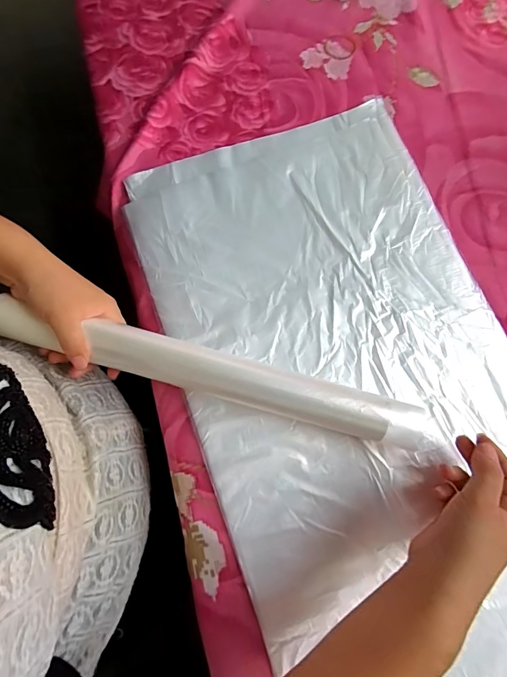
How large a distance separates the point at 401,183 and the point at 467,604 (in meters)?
0.370

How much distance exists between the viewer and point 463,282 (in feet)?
1.272

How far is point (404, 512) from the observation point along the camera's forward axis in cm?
35.2

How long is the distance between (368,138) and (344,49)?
0.435ft

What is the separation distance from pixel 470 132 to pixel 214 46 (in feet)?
1.049

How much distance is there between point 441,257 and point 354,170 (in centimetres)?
13.3

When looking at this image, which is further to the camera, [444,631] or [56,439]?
[56,439]

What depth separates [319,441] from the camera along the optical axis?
0.361 metres

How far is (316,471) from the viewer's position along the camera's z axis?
356mm

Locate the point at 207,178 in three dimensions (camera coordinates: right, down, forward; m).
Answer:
(-0.050, -0.177, 0.404)

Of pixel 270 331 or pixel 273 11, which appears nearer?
pixel 270 331

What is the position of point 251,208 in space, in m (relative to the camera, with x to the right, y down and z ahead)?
(-0.002, -0.141, 0.398)

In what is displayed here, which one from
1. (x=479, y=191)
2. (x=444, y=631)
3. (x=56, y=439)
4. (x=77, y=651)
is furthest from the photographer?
(x=479, y=191)

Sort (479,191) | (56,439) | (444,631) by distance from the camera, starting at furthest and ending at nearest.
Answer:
(479,191) → (56,439) → (444,631)

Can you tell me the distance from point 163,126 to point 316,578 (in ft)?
1.565

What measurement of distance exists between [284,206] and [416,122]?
7.71 inches

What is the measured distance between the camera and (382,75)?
43.1cm

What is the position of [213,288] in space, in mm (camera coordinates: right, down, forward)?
(-41, -53, 384)

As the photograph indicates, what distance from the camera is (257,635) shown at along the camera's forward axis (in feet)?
1.100

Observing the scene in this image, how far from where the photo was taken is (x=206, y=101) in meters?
0.427

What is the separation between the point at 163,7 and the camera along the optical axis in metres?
0.446

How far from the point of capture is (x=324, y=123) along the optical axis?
41.5cm

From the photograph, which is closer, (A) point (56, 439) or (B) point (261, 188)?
(A) point (56, 439)
